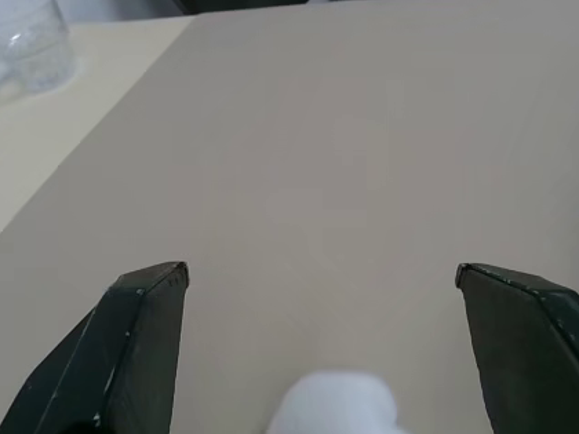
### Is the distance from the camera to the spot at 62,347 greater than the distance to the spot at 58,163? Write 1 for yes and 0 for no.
0

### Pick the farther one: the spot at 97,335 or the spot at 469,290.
The spot at 469,290

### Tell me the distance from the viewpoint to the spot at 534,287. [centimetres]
About 7.9 cm

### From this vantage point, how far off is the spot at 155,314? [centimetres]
About 7.8 cm

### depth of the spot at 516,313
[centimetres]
About 8.1 cm

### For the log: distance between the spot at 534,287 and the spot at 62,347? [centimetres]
About 6.5 cm

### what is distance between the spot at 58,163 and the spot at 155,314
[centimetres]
About 46.1 cm

